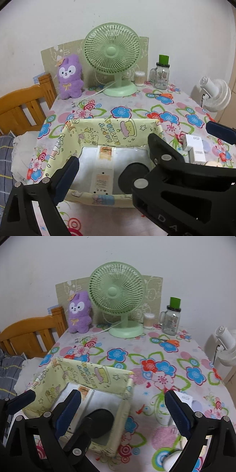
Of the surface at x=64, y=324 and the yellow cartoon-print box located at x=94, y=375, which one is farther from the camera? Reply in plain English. I think the surface at x=64, y=324.
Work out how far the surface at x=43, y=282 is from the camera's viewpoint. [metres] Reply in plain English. About 0.462 meters.
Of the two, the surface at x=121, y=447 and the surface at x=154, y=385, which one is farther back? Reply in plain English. That's the surface at x=154, y=385.
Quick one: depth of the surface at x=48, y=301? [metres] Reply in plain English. It's 0.545 meters away.
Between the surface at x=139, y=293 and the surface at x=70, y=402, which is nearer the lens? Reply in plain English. The closer one is the surface at x=70, y=402.
